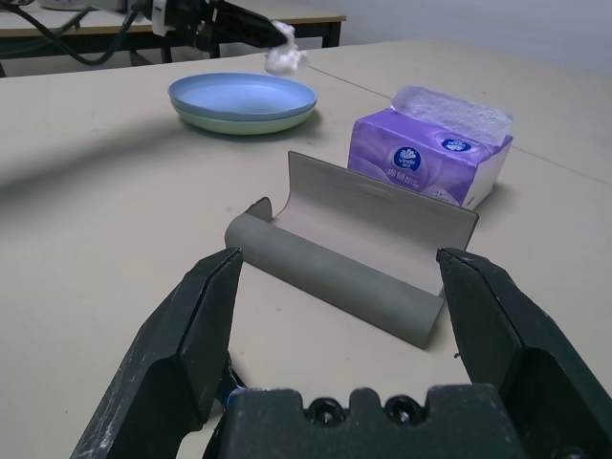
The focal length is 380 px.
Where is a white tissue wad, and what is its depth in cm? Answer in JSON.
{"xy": [485, 124], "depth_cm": 32.1}
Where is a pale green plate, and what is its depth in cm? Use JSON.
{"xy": [236, 128], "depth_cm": 43.4}
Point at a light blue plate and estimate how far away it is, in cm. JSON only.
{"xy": [215, 96], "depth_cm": 53.8}
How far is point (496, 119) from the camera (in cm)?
31.5
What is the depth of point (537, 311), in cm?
8.4
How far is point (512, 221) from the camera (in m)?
0.34
